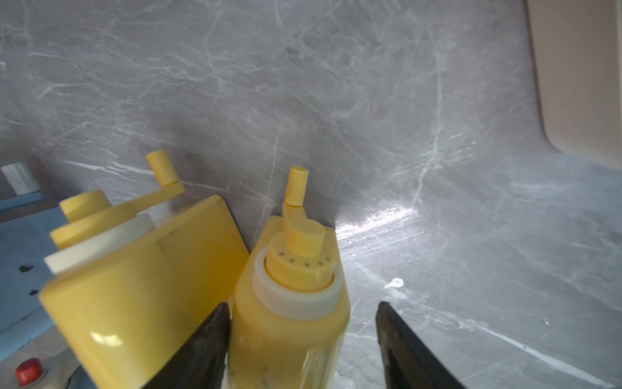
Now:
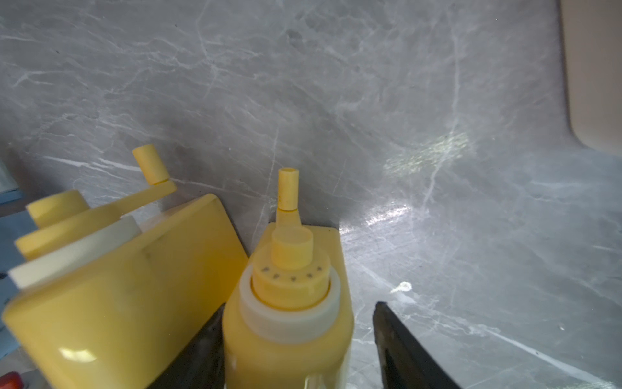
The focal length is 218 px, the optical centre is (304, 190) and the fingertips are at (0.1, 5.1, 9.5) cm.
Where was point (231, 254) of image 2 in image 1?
[234, 250]
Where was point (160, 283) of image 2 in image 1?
[171, 272]
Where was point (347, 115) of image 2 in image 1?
[341, 122]
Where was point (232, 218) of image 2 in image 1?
[235, 218]
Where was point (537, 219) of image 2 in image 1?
[519, 218]
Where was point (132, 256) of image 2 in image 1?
[149, 246]
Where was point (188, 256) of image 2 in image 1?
[196, 250]
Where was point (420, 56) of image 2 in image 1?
[406, 69]
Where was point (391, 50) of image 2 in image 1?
[379, 64]
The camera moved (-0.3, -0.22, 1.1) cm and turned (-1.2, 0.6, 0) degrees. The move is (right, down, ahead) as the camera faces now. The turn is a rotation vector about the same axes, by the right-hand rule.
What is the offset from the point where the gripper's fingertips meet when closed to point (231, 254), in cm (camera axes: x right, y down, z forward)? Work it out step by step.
Same point in image 1: (234, 250)
Lens distortion: small
Corrected for the turn = (234, 250) rotated by (1.2, -0.6, 0) degrees = (232, 245)
Disparity in y = 245 - 254 = -9 px, too small to triangulate
Depth by eye ≈ 13.2 cm
Right of the camera ≈ -4.4 cm
Down from the camera ≈ 3.6 cm
Offset = (right, down, depth) - fingertips = (-4.4, 3.6, 13.2) - (0.1, 5.1, 9.5) = (-4.5, -1.5, 3.7) cm
Between the fingers? no
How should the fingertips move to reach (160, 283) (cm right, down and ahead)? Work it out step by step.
Same point in image 1: (171, 272)
Lens distortion: small
Corrected for the turn = (171, 272) rotated by (1.2, -0.6, 0) degrees = (169, 267)
Disparity in y = 267 - 283 = -16 px
Pixels from centre = 267 - 190 = 77 px
Depth = (focal length * move down - pixels from centre * move ahead) / disparity = (218 * (-0.22) - 77 * 1.1) / (-16) = (-47.96 - 84.7) / (-16) = -132.66 / (-16) = 8.3 cm
Right of the camera ≈ -5.5 cm
Down from the camera ≈ 3.3 cm
Offset = (right, down, depth) - fingertips = (-5.5, 3.3, 8.3) - (0.1, 5.1, 9.5) = (-5.6, -1.8, -1.2) cm
Between the fingers? no
